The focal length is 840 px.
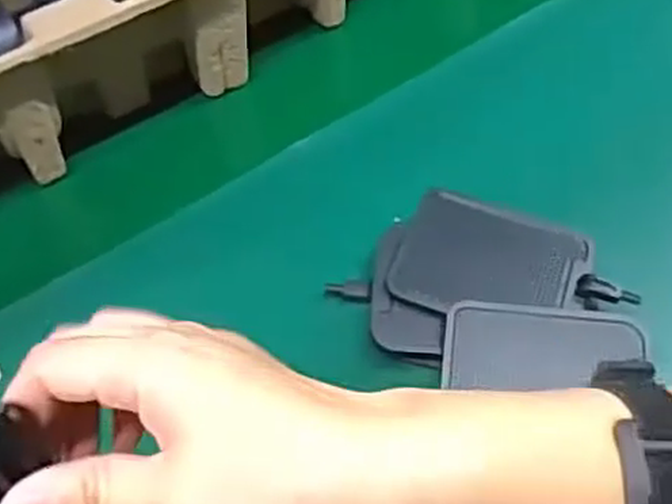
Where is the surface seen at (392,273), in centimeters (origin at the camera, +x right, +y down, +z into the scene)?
(3.0, 1.0, 45.6)

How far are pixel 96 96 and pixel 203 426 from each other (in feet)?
1.164

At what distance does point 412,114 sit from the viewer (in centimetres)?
58.1

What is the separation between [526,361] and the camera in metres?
0.421

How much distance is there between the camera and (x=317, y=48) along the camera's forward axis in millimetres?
626

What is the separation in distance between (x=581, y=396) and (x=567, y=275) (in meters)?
0.186

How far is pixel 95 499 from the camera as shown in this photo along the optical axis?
0.867ft

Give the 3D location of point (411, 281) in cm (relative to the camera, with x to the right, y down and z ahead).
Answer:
(4.0, 1.4, 45.1)

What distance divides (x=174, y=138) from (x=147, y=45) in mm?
89

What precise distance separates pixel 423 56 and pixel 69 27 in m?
0.323

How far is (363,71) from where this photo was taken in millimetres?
655

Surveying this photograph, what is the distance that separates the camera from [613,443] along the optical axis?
0.267m

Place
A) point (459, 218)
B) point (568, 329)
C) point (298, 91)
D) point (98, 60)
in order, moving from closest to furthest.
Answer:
point (568, 329) < point (459, 218) < point (98, 60) < point (298, 91)

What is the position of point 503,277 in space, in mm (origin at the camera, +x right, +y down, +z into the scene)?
(89, 12, 452)

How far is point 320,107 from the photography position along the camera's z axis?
64.4cm

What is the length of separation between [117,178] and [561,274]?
31.1 centimetres

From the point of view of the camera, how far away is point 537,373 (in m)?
0.419

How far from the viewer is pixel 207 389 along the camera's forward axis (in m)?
0.255

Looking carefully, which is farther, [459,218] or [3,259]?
[3,259]

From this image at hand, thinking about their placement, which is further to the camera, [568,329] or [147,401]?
[568,329]

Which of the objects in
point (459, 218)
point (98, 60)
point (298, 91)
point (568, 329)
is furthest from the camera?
point (298, 91)

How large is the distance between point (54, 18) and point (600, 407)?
36.0cm

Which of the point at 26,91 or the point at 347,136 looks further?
the point at 347,136
